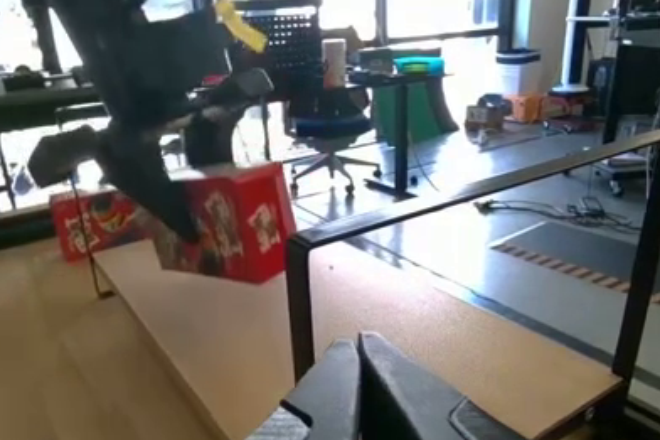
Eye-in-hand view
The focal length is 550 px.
Prompt: Tell me the distance between the camera and the red box near x=238, y=194.
[A] 33.7 cm [B] 62.9 cm
Response: [A]

Prompt: left shift needed to align gripper with the red box near x=238, y=194?
[A] No [B] Yes
Response: [B]

